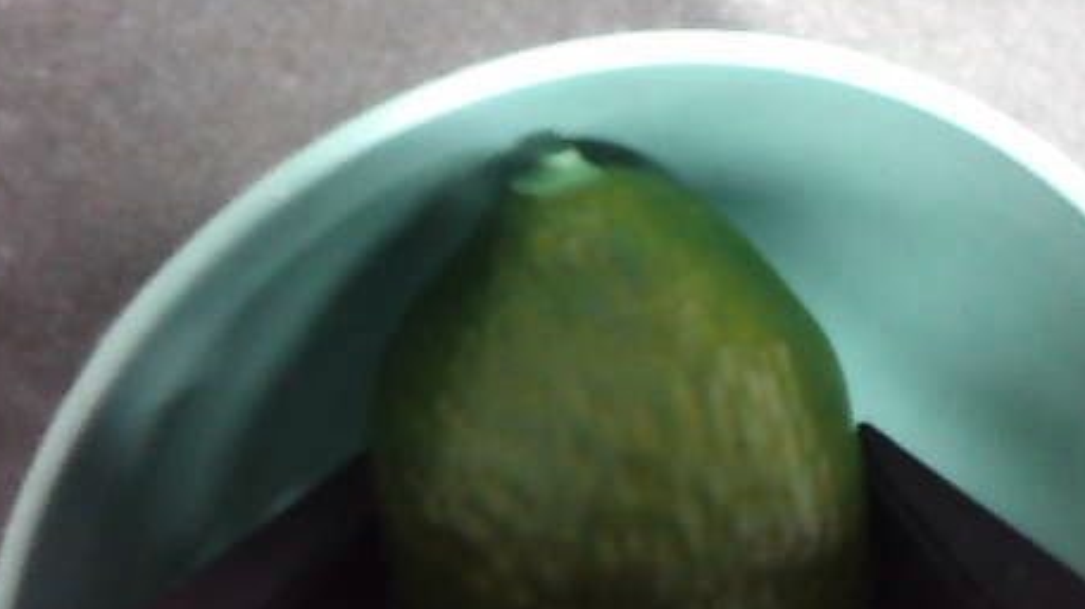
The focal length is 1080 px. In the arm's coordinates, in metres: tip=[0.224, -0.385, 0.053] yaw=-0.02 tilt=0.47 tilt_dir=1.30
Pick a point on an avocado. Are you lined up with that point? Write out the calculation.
Avocado: pixel (619, 450)
Where the gripper would land: (640, 460)
Error right in the picture ≈ -0.006 m
Error up in the picture ≈ 0.006 m
Picture right, in the arm's axes = (cos(yaw), sin(yaw)) = (cos(-0.02), sin(-0.02)) = (1.000, -0.020)
Picture up, in the arm's axes = (-sin(yaw), cos(yaw)) = (0.020, 1.000)
Move = error right * picture right + error up * picture up = -0.006 * (1.000, -0.020) + 0.006 * (0.020, 1.000) = (-0.006, 0.006) m
New position = tip + move = (0.224, -0.385) + (-0.006, 0.006) = (0.218, -0.379) m
Length of the move = sqrt((-0.006)^2 + 0.006^2) = 0.008 m
Lined up (within 0.02 m)? 0.008 < 0.02, so yes
